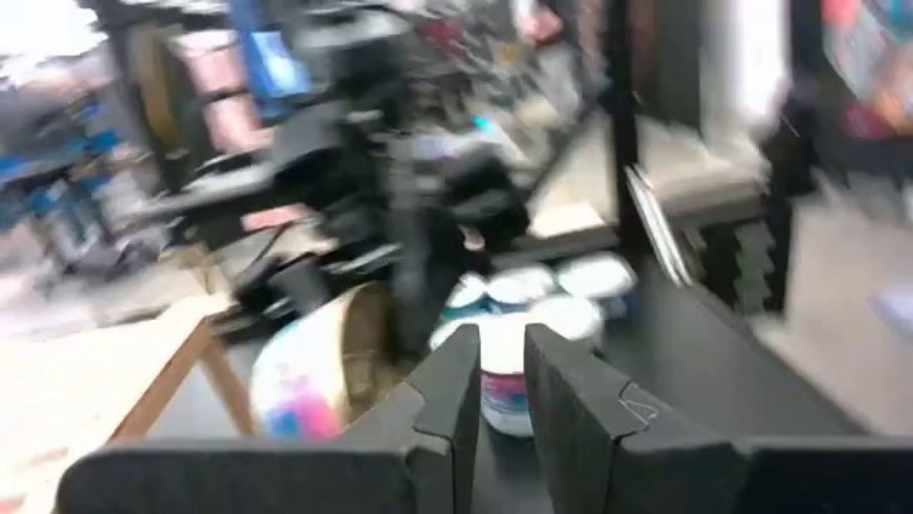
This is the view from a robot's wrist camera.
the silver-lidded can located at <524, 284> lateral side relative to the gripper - Right.
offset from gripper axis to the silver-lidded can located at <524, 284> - Right by 6 cm / down by 16 cm.
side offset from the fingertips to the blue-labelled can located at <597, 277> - Right by 14 cm.
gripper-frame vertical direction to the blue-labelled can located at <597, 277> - Down.
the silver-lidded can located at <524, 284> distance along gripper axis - 41 cm.
